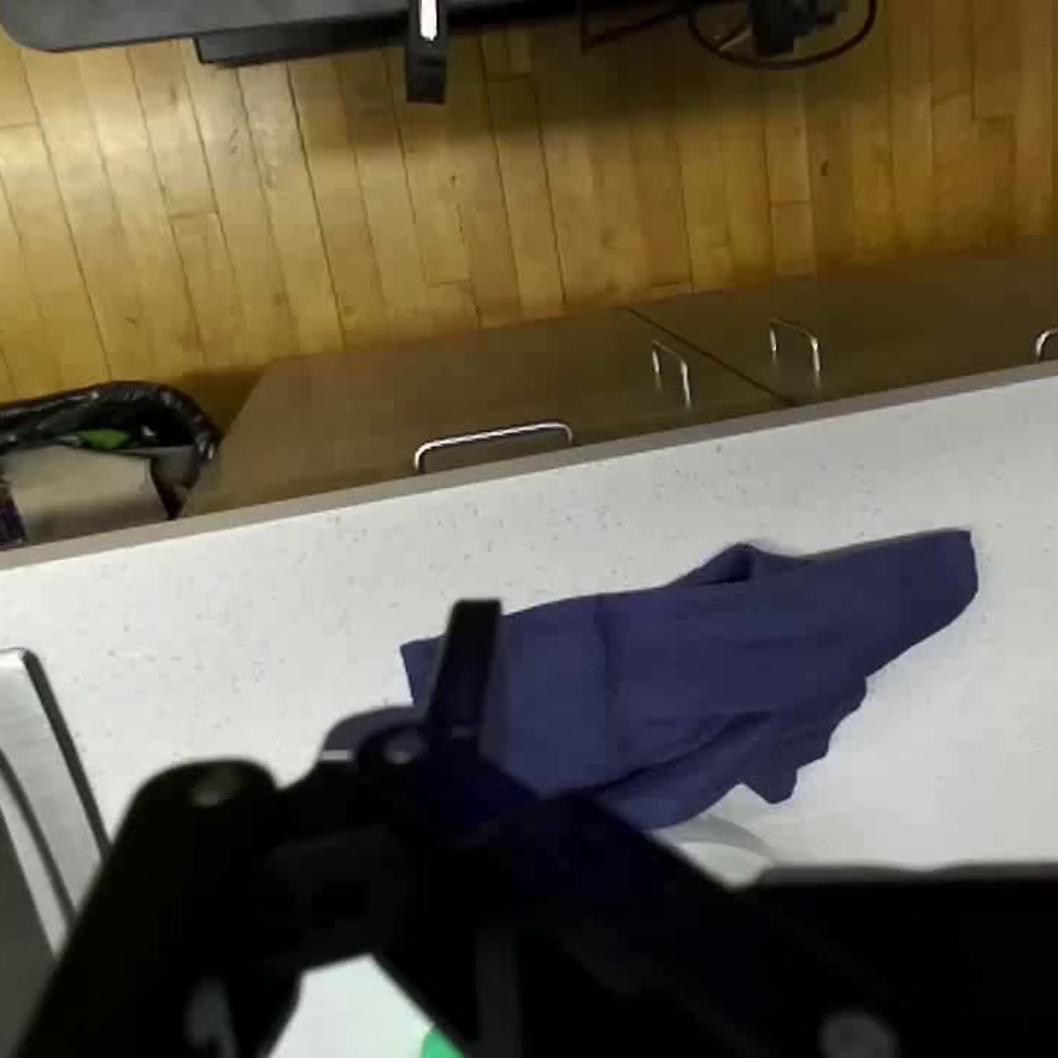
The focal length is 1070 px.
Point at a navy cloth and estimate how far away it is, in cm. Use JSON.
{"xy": [682, 685], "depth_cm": 58.2}
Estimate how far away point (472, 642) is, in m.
0.140
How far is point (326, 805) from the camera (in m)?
0.111
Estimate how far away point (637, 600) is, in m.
0.608
